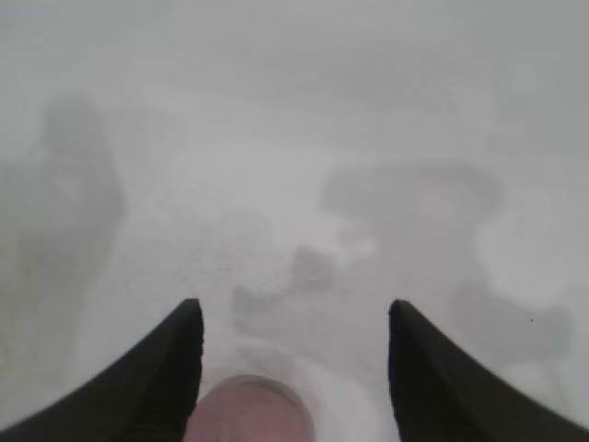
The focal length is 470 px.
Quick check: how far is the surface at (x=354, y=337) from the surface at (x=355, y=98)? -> 4.7 in.
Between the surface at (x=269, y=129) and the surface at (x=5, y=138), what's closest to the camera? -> The surface at (x=269, y=129).
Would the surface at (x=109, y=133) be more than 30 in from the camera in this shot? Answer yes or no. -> No.
